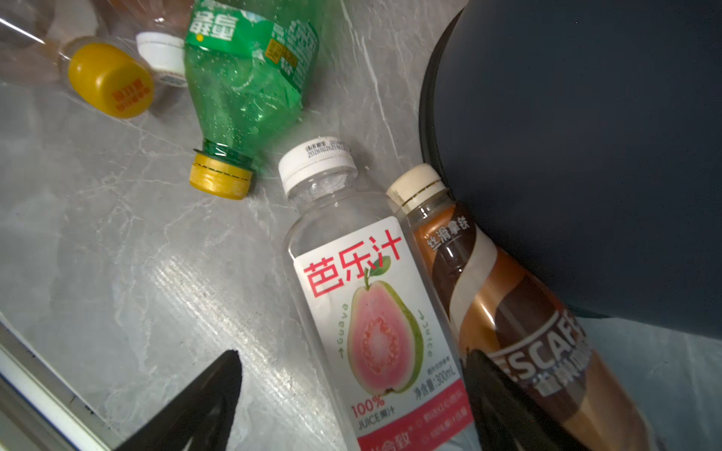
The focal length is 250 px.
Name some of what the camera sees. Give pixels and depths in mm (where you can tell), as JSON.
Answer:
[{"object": "bin wall", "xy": [586, 156], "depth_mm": 77}, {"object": "clear guava-juice bottle", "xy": [370, 296]}, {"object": "brown coffee bottle", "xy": [499, 296], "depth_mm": 113}]

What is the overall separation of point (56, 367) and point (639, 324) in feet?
1.17

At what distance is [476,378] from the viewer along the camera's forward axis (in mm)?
87

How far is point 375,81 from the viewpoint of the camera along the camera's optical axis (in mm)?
174

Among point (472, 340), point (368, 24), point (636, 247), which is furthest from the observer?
point (368, 24)

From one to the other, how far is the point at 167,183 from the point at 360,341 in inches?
5.67

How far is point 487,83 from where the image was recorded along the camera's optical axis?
10.7 centimetres

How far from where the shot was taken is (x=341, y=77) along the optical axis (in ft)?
0.56

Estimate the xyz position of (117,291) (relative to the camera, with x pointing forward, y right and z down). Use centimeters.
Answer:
(14.7, -13.6, 4.0)

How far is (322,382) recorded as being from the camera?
0.15m

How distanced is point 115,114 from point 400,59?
17.1 centimetres

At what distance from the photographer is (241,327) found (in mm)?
150

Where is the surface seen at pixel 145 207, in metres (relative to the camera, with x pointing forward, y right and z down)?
(0.153, -0.125, -0.006)

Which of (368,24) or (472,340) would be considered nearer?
(472,340)

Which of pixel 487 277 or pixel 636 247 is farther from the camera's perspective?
pixel 487 277

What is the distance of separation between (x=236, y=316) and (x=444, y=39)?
0.22 m

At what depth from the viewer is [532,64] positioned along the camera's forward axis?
84 mm

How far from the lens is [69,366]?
141mm
